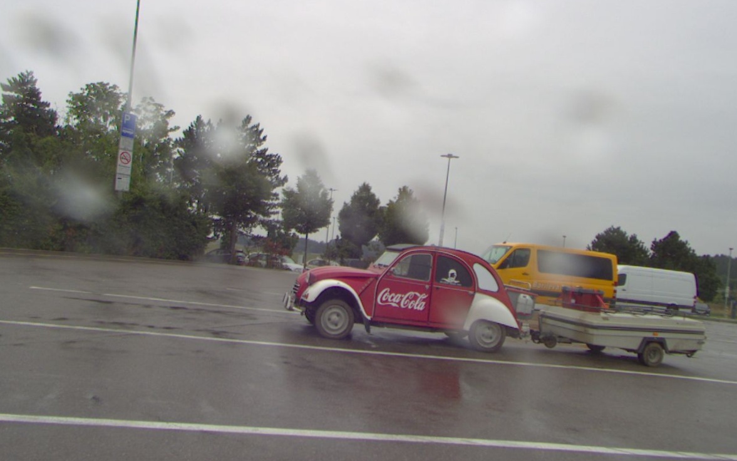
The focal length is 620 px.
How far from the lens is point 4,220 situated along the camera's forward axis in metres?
18.4

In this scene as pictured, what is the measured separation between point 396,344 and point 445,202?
4101 centimetres

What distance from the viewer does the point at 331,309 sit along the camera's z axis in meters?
9.03

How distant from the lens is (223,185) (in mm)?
27270

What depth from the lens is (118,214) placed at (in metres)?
21.9

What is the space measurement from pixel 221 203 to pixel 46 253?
9990mm

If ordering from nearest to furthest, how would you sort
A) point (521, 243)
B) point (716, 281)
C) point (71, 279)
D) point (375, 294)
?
point (375, 294) < point (71, 279) < point (521, 243) < point (716, 281)

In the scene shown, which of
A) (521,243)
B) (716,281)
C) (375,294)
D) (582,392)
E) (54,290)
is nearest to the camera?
(582,392)

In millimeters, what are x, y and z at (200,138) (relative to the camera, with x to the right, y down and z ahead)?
(-14069, -7415, 50995)

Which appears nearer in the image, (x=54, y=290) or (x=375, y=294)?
(x=375, y=294)

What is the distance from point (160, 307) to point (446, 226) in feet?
134

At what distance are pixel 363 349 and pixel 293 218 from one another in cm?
2431

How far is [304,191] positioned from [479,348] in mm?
24048

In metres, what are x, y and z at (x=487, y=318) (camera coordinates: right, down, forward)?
(1.79, 1.29, 9.51)

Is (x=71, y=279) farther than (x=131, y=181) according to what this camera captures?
No

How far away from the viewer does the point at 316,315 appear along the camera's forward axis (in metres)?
9.29

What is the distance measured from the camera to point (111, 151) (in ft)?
142

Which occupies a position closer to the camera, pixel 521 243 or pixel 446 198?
pixel 521 243

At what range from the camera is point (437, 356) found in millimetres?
8796

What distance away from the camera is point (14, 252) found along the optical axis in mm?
17047

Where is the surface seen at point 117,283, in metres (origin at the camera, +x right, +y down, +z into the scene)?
(-5.21, 1.06, 12.49)

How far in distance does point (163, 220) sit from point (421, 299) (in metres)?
17.0

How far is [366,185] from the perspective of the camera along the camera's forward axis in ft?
127
